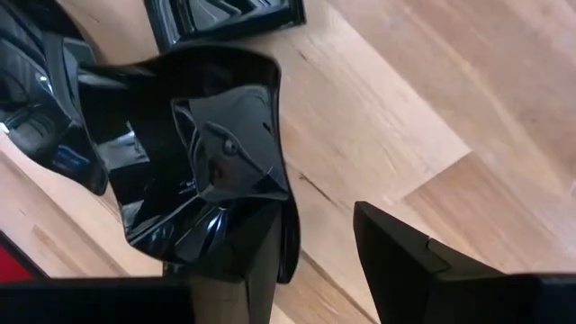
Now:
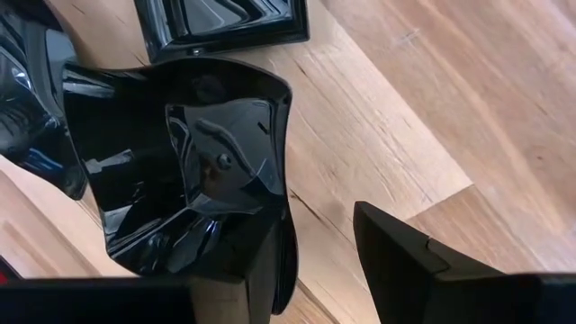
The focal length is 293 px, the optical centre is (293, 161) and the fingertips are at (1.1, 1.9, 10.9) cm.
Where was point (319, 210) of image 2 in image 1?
[326, 188]
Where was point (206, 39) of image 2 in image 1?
[210, 33]
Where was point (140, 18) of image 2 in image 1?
[151, 21]
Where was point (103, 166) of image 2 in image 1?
[120, 161]
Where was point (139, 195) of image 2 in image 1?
[151, 188]
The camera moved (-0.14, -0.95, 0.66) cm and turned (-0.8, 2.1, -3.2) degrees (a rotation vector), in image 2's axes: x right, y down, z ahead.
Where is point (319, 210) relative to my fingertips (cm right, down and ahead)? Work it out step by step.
Same point in image 1: (326, 188)
Lens distortion: small
With the camera's turn undone = (326, 188) rotated by (0.8, -2.1, 3.2) degrees = (314, 185)
Parallax in y = 185 - 210 = -25 px
Pixels from centre = 185 - 161 = 24 px
Depth = (focal length * move down - pixels from centre * move ahead) / parallax = (293 * (-0.95) - 24 * 0.66) / (-25) = (-278.35 - 15.84) / (-25) = -294.19 / (-25) = 11.8 cm
Right of the camera = (x - centre x) * depth / focal length = (319 - 293) * 11.8 / 293 = 1.0 cm
Down from the camera = (y - centre y) * depth / focal length = (210 - 161) * 11.8 / 293 = 2.0 cm
Offset = (right, down, depth) - fingertips = (1.0, 2.0, 11.8) - (1.1, 1.9, 10.9) = (-0.1, 0.1, 0.9) cm
Would closing now pinch that exact spot? maybe
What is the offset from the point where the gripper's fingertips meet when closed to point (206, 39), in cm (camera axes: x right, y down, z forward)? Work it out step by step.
Same point in image 1: (210, 33)
Lens distortion: small
With the camera's turn undone = (210, 33) rotated by (0.8, -2.1, 3.2) degrees = (205, 22)
Parallax in y = 22 - 39 = -17 px
Pixels from centre = 22 - 161 = -139 px
Depth = (focal length * move down - pixels from centre * move ahead) / parallax = (293 * (-0.95) - (-139) * 0.66) / (-17) = (-278.35 - (-91.74)) / (-17) = -186.61 / (-17) = 11.0 cm
Right of the camera = (x - centre x) * depth / focal length = (206 - 293) * 11.0 / 293 = -3.3 cm
Down from the camera = (y - centre y) * depth / focal length = (39 - 161) * 11.0 / 293 = -4.6 cm
Offset = (right, down, depth) - fingertips = (-3.3, -4.6, 11.0) - (1.1, 1.9, 10.9) = (-4.4, -6.5, 0.1) cm
Would closing now pinch that exact spot? no
